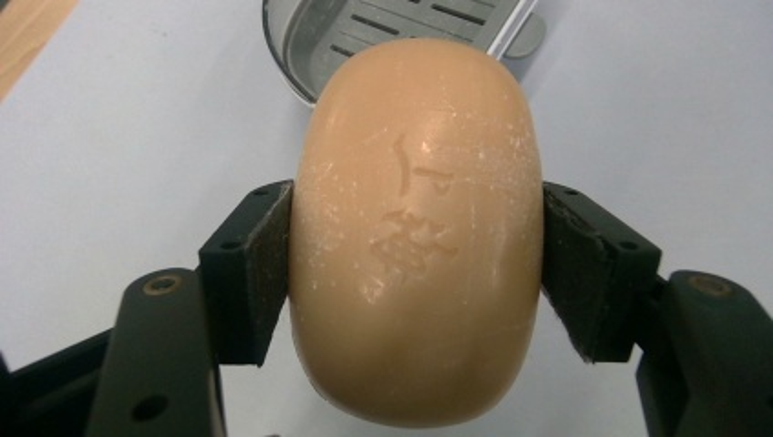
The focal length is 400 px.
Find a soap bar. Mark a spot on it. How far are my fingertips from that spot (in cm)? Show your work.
Where the fingertips would meet: pixel (404, 201), depth: about 10.8 cm
Soap bar: pixel (416, 223), depth: about 7.8 cm
Ahead = object depth - fingertip depth = 7.8 - 10.8 = -3.0 cm
Right of the fingertips: about 0.1 cm
Down from the fingertips: about 0.5 cm
Straight-line distance = sqrt(ahead^2 + right^2 + down^2) = sqrt((-3.0)^2 + 0.1^2 + 0.5^2) = 3.0 cm
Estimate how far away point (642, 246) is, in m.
0.07
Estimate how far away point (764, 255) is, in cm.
17.1
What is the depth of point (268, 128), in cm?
19.9
